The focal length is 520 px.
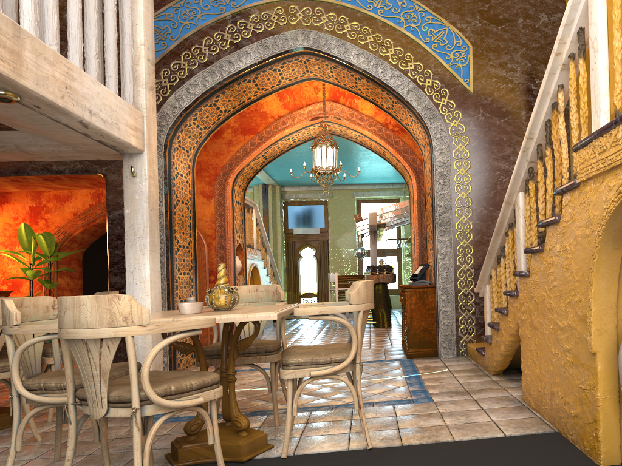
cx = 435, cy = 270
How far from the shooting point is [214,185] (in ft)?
33.0

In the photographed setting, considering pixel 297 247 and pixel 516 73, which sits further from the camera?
pixel 297 247

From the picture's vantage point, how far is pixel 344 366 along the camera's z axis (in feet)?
11.8

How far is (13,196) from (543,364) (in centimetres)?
1056

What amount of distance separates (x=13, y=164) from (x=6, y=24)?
468 cm

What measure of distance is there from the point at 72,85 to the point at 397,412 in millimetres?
3548

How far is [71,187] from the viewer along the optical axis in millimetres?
7633

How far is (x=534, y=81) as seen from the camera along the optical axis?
7565mm

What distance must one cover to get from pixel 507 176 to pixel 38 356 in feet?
19.0

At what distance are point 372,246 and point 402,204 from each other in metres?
1.69

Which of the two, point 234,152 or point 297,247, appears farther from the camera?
point 297,247

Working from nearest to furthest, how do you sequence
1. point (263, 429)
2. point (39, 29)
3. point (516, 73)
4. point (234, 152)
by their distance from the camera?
point (263, 429) → point (39, 29) → point (516, 73) → point (234, 152)

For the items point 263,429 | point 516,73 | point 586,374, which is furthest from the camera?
point 516,73

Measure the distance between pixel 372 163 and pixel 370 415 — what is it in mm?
11307

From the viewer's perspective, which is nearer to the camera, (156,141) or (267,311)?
(267,311)

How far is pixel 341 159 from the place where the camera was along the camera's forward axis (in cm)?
1419

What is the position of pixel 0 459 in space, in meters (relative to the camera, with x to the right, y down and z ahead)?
(-3.12, 1.37, 3.74)

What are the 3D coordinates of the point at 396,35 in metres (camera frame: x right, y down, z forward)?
(-0.61, -3.33, 7.33)

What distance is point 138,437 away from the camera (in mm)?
2616

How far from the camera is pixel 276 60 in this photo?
719 centimetres

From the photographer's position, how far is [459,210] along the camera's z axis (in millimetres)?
7405

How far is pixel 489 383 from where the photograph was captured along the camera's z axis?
5.49 m

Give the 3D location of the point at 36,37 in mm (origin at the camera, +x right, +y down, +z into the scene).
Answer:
(-2595, -1498, 3326)
